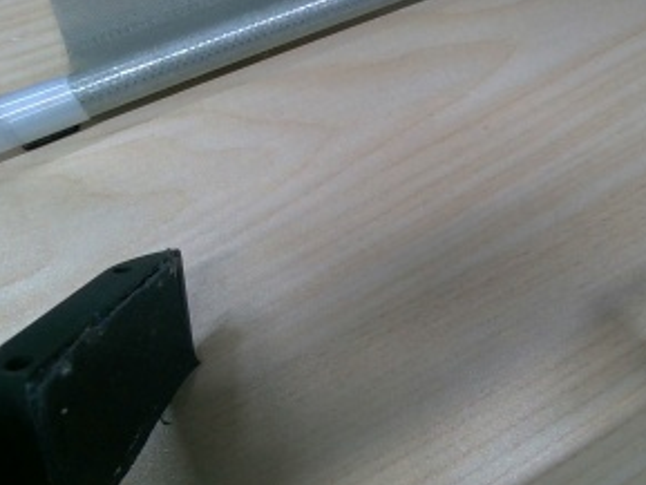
Q: distance from camera to the surface at [615, 345]? [centimetres] Roughly is fine. Just the number.
A: 10
Q: Where along the depth axis is the surface at [528, 246], counting from the camera? [centimetres] Roughly is fine. Just the number.
A: 11
Q: distance camera the surface at [253, 97]
[centimetres] Roughly is fine. Just the number.
A: 13
Q: Let me know the depth of the surface at [544, 349]. [centimetres] Roughly is fine. Just the number.
A: 10
Q: In this picture, how far from the camera is the surface at [499, 302]? [centimetres] Roughly is fine. Just the number.
A: 10
Q: How much distance separates the camera from the surface at [546, 139]? [centimetres] Roughly is fine. Just the number.
A: 12
